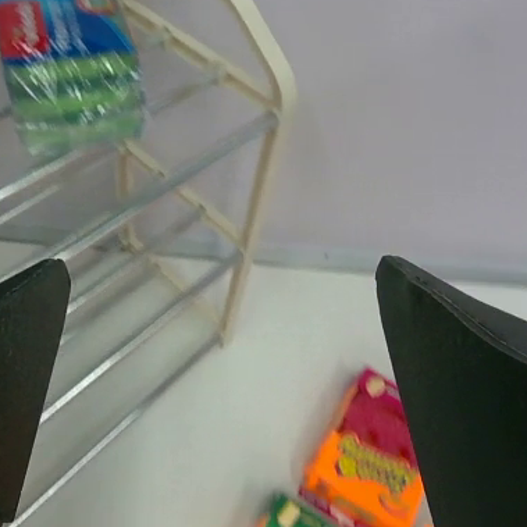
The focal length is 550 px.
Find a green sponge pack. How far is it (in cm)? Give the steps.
Location: (63, 35)
Opposite edges: (3, 59), (126, 30)
Apparent size = √((126 - 3)² + (59 - 30)²) = 126 px
Real size ≈ 6.8 cm
Depth = focal length × real size / apparent size = 550 × 6.8 / 126 = 29.7 cm
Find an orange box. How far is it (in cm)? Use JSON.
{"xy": [363, 480], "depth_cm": 53.7}
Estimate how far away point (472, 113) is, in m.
0.54
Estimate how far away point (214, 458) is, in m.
0.56
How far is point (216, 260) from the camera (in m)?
0.71
